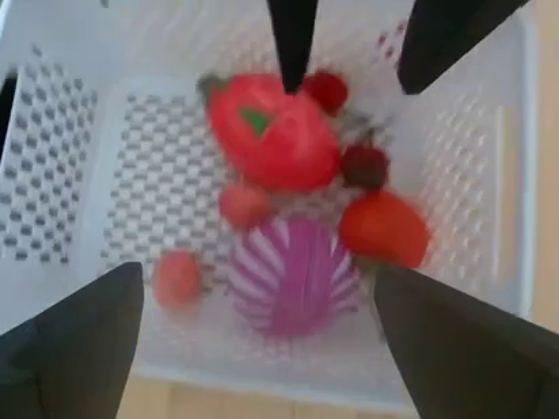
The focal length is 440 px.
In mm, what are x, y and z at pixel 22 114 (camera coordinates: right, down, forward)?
(-110, -41, 174)

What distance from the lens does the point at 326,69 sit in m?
0.22

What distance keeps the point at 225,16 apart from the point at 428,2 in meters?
0.10

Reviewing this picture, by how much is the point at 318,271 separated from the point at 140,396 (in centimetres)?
11.7

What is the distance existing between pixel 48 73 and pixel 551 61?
25.5cm

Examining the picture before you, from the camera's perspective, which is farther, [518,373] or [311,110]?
[311,110]

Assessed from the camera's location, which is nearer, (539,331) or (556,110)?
(539,331)

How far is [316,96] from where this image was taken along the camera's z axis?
0.724ft

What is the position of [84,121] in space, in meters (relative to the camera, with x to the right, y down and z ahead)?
(-0.104, -0.047, 0.222)

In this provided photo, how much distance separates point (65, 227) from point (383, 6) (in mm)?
177

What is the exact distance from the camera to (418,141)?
23.7 centimetres

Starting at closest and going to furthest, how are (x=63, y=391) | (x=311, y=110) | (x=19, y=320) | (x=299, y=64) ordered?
(x=63, y=391) < (x=299, y=64) < (x=19, y=320) < (x=311, y=110)

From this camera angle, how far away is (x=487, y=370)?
0.242ft

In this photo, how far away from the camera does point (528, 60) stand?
0.509 ft

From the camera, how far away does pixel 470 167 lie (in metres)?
0.19

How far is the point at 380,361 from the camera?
8.24 inches

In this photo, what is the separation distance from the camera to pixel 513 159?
16.4 cm

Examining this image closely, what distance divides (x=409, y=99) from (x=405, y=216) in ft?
0.23

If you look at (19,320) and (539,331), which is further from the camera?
(19,320)

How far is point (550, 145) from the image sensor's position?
9.46 inches

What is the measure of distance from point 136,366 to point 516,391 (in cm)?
12.0

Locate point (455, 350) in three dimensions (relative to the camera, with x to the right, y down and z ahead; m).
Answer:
(0.030, 0.025, 0.081)

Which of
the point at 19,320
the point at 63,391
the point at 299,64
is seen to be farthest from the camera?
the point at 19,320
